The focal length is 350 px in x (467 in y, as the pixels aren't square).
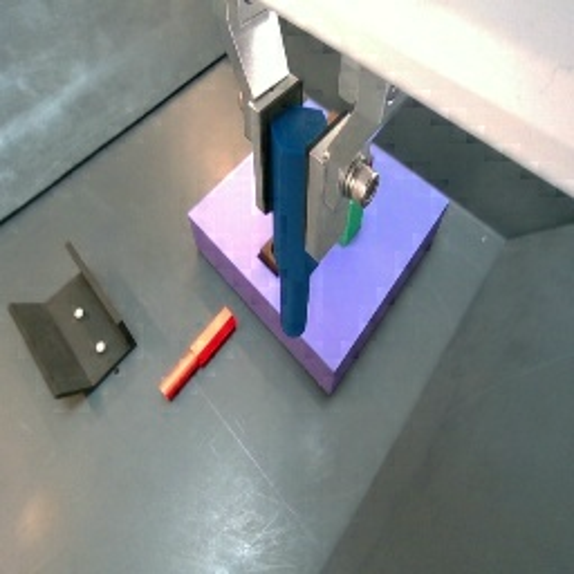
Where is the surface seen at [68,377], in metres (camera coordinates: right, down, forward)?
(-0.231, 0.075, 0.378)

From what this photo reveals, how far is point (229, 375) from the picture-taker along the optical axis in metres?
0.400

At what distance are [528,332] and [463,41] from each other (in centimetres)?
35.7

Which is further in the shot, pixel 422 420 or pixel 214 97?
pixel 214 97

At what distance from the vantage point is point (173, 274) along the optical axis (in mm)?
460

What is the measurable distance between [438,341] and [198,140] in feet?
1.385

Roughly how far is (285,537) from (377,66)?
0.336m

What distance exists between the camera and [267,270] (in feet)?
1.293

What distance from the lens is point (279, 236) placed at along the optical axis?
15.4cm

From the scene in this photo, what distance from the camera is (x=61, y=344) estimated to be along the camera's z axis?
16.00 inches

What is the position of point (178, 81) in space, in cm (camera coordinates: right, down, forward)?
(-18.2, -27.3, 61.9)

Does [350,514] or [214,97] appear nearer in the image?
[350,514]

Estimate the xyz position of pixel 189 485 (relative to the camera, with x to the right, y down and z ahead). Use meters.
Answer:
(-0.092, 0.151, 0.353)

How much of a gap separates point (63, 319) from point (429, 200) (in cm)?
46.4

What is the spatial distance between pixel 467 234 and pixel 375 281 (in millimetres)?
185

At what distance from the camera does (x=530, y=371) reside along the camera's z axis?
31.2 cm

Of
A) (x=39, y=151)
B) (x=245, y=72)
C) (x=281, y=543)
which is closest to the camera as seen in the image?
(x=245, y=72)

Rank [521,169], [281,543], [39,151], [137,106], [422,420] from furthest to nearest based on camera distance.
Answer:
[137,106] > [39,151] > [521,169] > [422,420] > [281,543]

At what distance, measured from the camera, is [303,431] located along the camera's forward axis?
14.68 inches

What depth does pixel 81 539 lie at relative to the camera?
335 millimetres

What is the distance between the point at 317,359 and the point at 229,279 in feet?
0.467

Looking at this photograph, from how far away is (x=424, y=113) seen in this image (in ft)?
1.599
